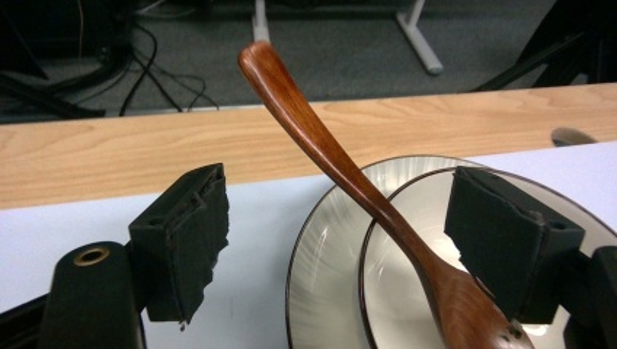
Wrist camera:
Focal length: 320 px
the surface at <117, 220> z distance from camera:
192 millimeters
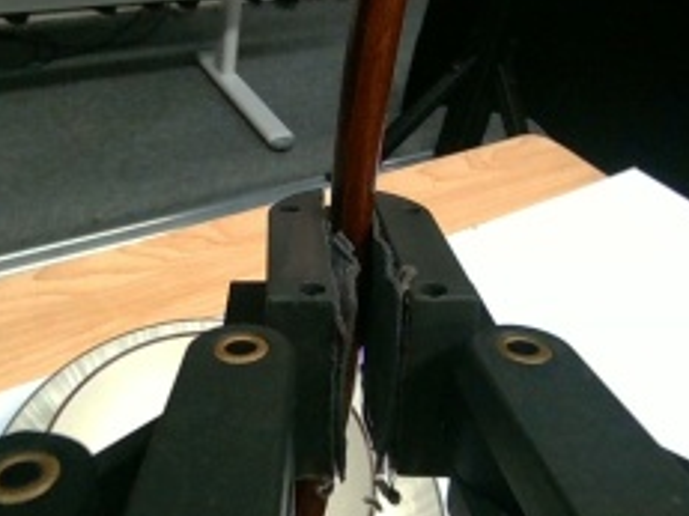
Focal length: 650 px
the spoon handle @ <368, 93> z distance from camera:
87 millimeters
